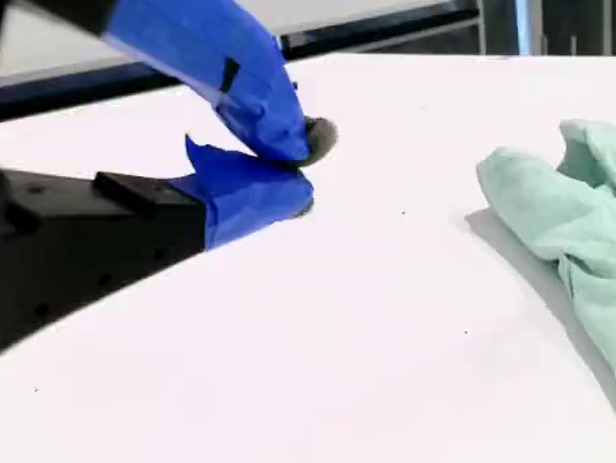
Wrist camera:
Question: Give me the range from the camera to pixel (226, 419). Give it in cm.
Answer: 15cm

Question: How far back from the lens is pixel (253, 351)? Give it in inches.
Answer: 7in

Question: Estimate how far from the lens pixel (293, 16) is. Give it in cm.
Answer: 84cm

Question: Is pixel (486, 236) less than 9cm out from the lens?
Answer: no

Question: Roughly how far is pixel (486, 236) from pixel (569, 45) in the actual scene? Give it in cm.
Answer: 153cm

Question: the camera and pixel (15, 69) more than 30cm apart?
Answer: yes

